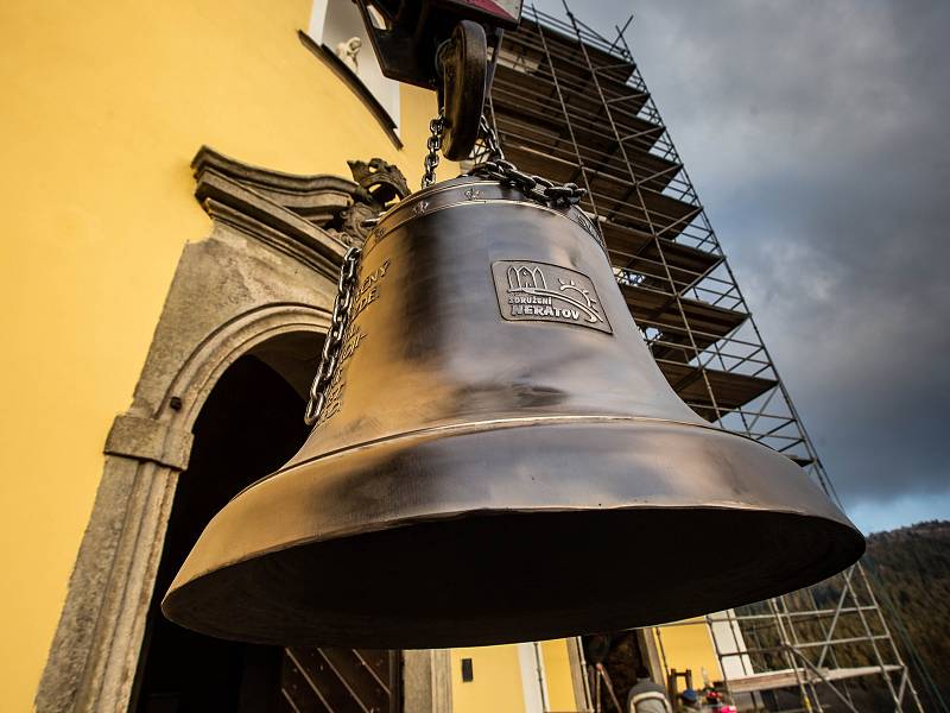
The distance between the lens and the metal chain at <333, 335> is 1247 mm.
